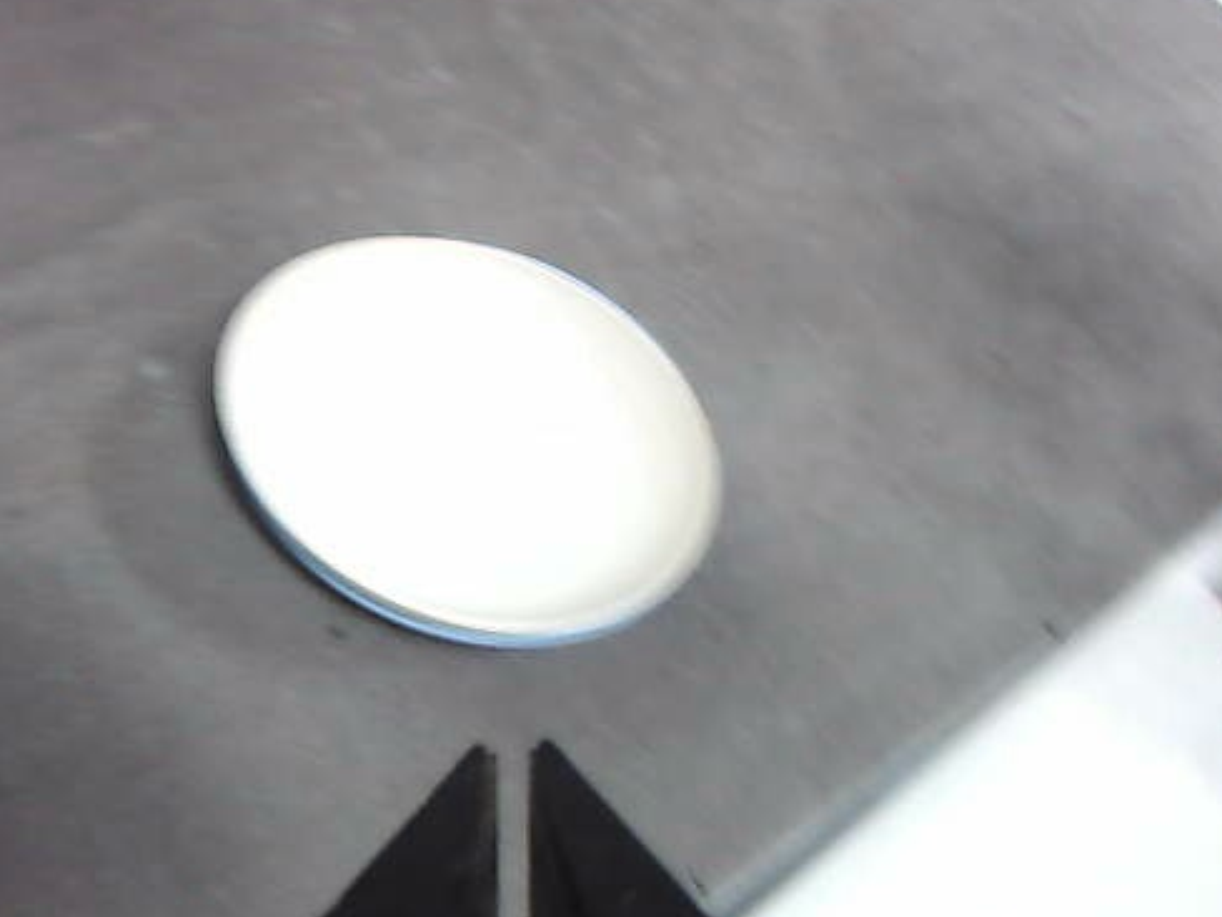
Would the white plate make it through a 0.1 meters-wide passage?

no

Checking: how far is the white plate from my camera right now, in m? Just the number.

0.483

